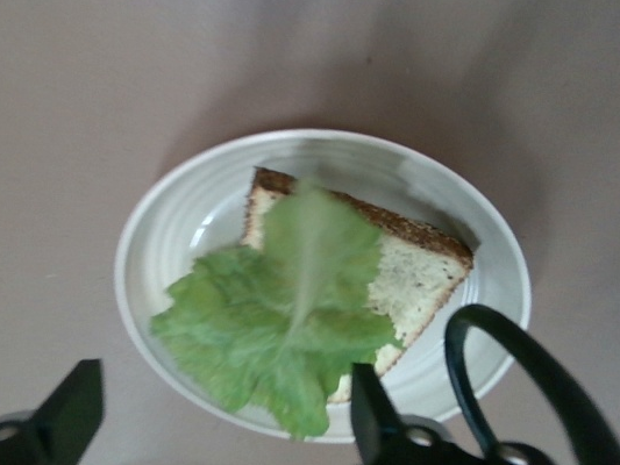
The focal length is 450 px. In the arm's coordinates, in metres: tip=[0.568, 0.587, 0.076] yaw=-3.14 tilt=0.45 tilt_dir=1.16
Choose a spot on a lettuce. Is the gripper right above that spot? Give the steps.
Lettuce: at (265, 326)
Going straight down, the gripper lands at: (250, 305)
Error right in the image: about 0.007 m
Error up in the image: about -0.004 m
Image right, in the arm's axes = (cos(yaw), sin(yaw)) = (cos(-3.14), sin(-3.14)) = (-1.000, -0.002)
Image up, in the arm's axes = (-sin(yaw), cos(yaw)) = (0.002, -1.000)
Move = error right * image right + error up * image up = 0.007 * (-1.000, -0.002) + (-0.004) * (0.002, -1.000) = (-0.007, 0.004) m
New position = tip + move = (0.568, 0.587) + (-0.007, 0.004) = (0.561, 0.591) m
Distance to move = sqrt((-0.007)^2 + 0.004^2) = 0.008 m
Lined up (within 0.02 m)? 0.008 < 0.02, so yes
